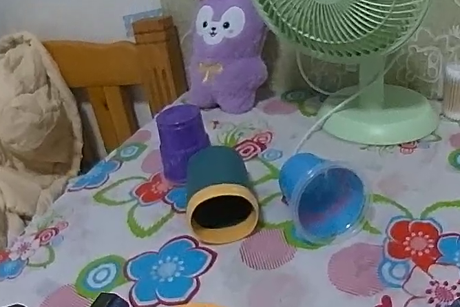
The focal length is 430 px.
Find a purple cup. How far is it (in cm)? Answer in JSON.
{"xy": [180, 141], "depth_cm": 46.5}
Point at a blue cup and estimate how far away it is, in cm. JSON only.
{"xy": [321, 196], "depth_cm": 43.3}
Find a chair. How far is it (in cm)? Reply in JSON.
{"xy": [114, 87], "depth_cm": 78.9}
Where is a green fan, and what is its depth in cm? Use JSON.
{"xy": [339, 0], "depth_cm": 41.3}
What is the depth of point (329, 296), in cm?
33.3
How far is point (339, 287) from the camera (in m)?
0.340
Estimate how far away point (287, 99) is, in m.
0.686
